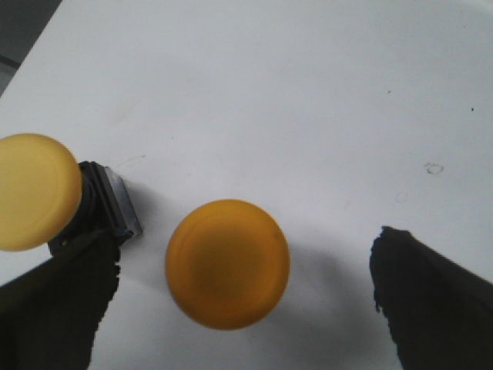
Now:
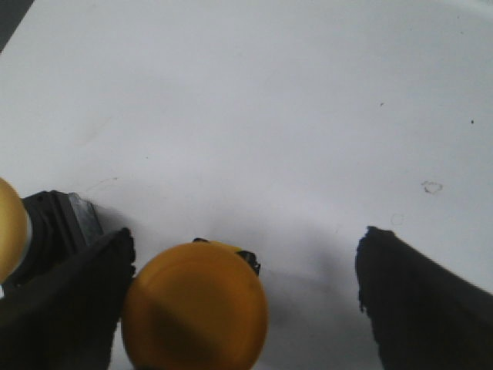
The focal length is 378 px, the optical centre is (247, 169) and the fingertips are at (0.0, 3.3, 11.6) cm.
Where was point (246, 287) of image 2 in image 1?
[272, 236]
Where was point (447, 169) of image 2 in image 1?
[449, 153]
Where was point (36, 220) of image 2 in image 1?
[84, 184]
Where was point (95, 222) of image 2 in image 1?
[125, 194]
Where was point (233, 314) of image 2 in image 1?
[260, 258]
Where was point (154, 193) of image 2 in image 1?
[178, 170]
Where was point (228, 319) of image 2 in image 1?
[256, 263]
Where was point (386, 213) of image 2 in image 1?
[390, 192]
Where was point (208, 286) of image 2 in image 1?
[238, 234]
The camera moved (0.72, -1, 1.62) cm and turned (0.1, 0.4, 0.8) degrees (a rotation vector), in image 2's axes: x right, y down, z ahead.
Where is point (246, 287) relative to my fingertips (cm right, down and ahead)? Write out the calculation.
Same point in image 1: (272, 236)
Lens distortion: small
Without the rotation = (272, 236) rotated by (-0.1, -0.4, -0.8) degrees = (270, 236)
Disparity in y = 236 - 287 = -51 px
Pixels from centre = 236 - 169 = 67 px
Depth = (focal length * move down - pixels from centre * move ahead) / disparity = (378 * (-1) - 67 * 1.62) / (-51) = (-378 - 108.54) / (-51) = -486.54 / (-51) = 9.5 cm
Right of the camera = (x - centre x) * depth / focal length = (246 - 247) * 9.5 / 378 = 0.0 cm
Down from the camera = (y - centre y) * depth / focal length = (287 - 169) * 9.5 / 378 = 3.0 cm
Offset = (right, down, depth) - fingertips = (0.0, 3.0, 9.5) - (0.0, 3.3, 11.6) = (0.0, -0.3, -2.1) cm
Between the fingers? maybe
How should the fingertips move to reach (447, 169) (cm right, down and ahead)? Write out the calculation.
Same point in image 1: (449, 153)
Lens distortion: small
Without the rotation = (449, 153) rotated by (-0.1, -0.4, -0.8) degrees = (445, 151)
Disparity in y = 151 - 169 = -18 px
Pixels from centre = 151 - 169 = -18 px
Depth = (focal length * move down - pixels from centre * move ahead) / disparity = (378 * (-1) - (-18) * 1.62) / (-18) = (-378 - (-29.16)) / (-18) = -348.84 / (-18) = 19.4 cm
Right of the camera = (x - centre x) * depth / focal length = (447 - 247) * 19.4 / 378 = 10.3 cm
Down from the camera = (y - centre y) * depth / focal length = (169 - 169) * 19.4 / 378 = 0.0 cm
Offset = (right, down, depth) - fingertips = (10.3, 0.0, 19.4) - (0.0, 3.3, 11.6) = (10.3, -3.3, 7.8) cm
Between the fingers? no
